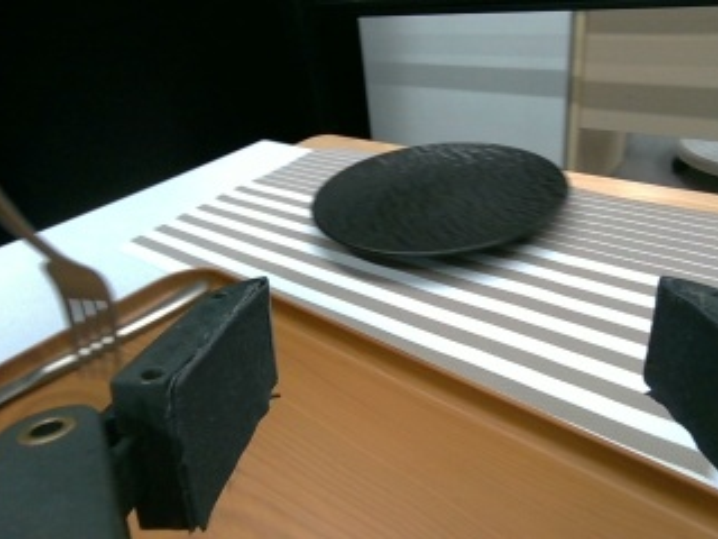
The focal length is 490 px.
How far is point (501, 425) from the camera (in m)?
0.22
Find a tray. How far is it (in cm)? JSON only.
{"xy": [393, 448], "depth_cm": 21.7}
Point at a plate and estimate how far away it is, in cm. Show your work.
Pixel: (440, 196)
Opposite edges: (315, 199), (566, 199)
Size in the image = 566 - 315 = 251 px
True size: about 20.1 cm
Depth = focal length * true size / size in the image = 490 * 20.1 / 251 = 39.2 cm
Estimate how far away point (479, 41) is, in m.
1.42
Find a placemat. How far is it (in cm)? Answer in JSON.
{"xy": [615, 293], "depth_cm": 29.8}
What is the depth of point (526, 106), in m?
1.44
